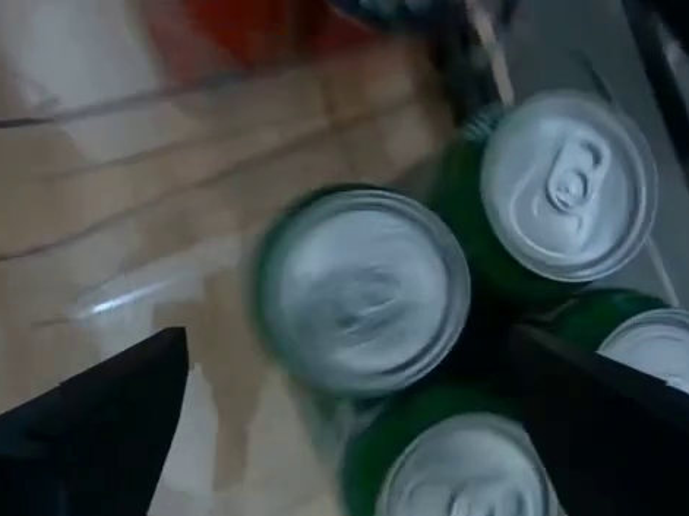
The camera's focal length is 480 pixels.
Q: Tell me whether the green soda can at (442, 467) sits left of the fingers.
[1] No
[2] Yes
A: 1
